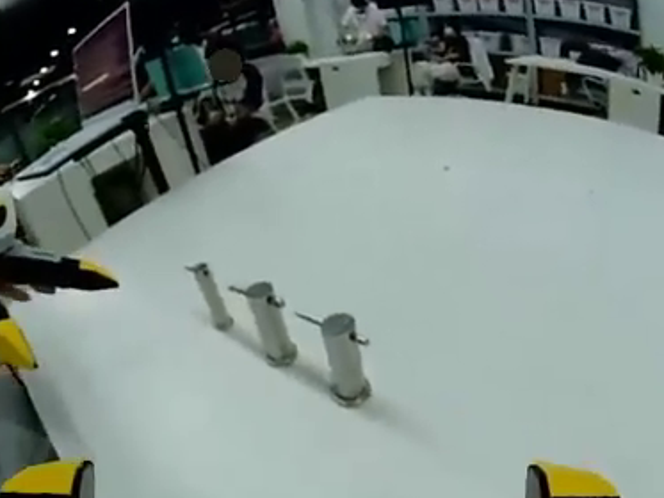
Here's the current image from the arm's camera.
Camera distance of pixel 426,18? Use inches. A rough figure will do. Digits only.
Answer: 175
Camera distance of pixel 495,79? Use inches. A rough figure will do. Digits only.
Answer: 165
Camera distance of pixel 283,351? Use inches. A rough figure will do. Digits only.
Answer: 11
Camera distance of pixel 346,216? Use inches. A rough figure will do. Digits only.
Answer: 18
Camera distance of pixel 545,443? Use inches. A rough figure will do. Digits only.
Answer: 7
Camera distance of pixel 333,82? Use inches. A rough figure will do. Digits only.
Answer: 135
